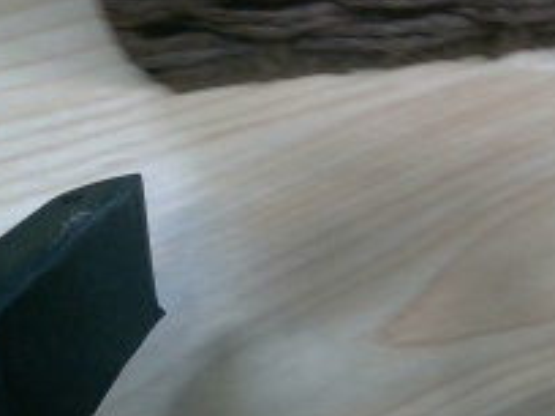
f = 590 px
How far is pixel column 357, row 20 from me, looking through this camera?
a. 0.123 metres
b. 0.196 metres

a.

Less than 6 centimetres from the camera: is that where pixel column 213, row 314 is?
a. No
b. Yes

a.

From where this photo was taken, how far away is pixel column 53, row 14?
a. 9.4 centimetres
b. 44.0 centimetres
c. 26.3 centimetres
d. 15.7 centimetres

d.

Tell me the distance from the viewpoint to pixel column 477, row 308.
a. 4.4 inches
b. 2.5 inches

a.

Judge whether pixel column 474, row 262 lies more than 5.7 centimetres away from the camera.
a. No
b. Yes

b.

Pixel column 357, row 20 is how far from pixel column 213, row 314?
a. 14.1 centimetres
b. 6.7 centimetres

b.

